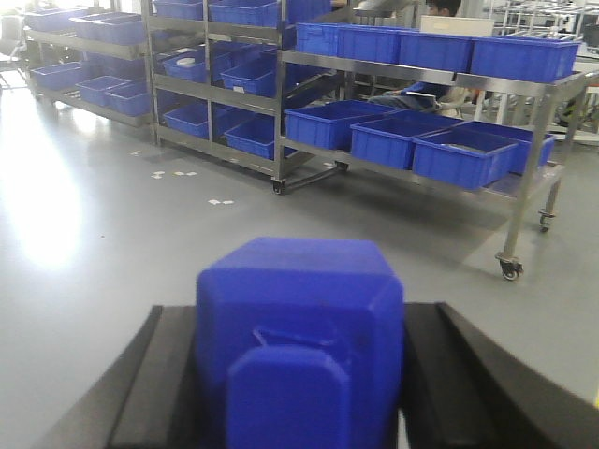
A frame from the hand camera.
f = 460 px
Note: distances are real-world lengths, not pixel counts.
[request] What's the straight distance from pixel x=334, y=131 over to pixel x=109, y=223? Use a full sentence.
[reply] The actual distance between pixel x=334, y=131 and pixel x=109, y=223 is close to 1.28 m.
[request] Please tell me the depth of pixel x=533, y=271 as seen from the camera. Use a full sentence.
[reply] The picture puts pixel x=533, y=271 at a depth of 2.10 m.
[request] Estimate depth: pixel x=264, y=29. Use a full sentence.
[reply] The picture puts pixel x=264, y=29 at a depth of 2.57 m.
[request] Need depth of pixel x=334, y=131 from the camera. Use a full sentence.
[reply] The estimated depth of pixel x=334, y=131 from the camera is 2.44 m.
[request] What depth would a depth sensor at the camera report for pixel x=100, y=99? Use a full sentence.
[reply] The distance between the camera and pixel x=100, y=99 comes out to 3.80 m.
